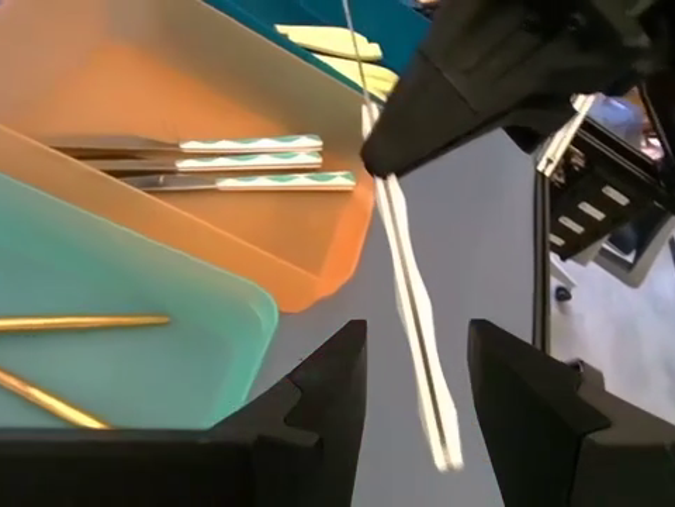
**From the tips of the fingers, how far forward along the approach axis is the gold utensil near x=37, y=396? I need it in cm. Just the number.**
9

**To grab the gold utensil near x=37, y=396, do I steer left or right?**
left

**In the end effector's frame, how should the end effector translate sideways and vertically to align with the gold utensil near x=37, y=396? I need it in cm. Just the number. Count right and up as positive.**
(-18, -9)

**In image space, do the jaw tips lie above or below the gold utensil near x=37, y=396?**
above

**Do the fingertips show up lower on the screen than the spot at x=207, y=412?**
no

